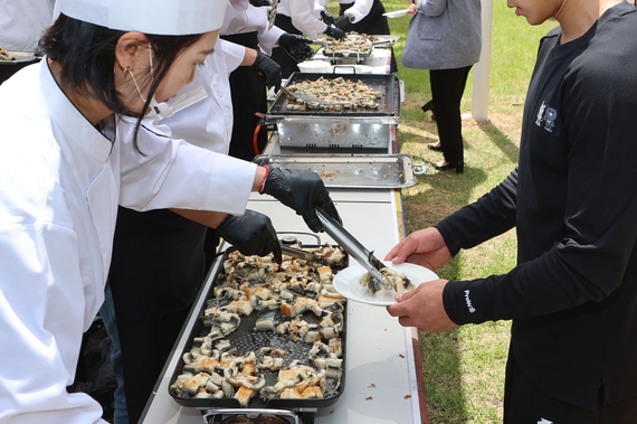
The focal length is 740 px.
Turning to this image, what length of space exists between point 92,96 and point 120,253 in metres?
1.00

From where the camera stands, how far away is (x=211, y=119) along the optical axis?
2088mm

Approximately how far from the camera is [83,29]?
99cm

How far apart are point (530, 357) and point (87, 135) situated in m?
0.82

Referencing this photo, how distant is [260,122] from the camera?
11.8 ft

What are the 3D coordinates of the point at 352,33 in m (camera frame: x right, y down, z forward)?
(0.27, -1.43, 5.85)

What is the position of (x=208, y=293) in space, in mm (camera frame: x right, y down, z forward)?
(-252, 187, 1810)

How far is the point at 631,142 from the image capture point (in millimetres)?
1028

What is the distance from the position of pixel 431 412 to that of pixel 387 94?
1623mm

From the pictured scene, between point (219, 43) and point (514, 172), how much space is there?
1.38 m

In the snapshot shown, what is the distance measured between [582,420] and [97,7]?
1.00 metres

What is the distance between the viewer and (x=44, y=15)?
351 centimetres

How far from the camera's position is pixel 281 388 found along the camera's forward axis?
1.40 m

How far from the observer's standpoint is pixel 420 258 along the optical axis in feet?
5.52

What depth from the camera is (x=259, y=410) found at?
1.34m

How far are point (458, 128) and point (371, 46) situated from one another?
0.83m

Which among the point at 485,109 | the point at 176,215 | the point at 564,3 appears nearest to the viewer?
the point at 564,3

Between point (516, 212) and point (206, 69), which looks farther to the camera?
point (206, 69)

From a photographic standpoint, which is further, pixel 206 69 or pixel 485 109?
pixel 485 109

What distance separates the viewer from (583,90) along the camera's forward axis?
1057 mm

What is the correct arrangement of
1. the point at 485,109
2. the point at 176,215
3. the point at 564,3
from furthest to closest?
the point at 485,109
the point at 176,215
the point at 564,3

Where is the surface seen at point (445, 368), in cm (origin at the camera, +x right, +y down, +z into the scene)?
(50, 60, 292)
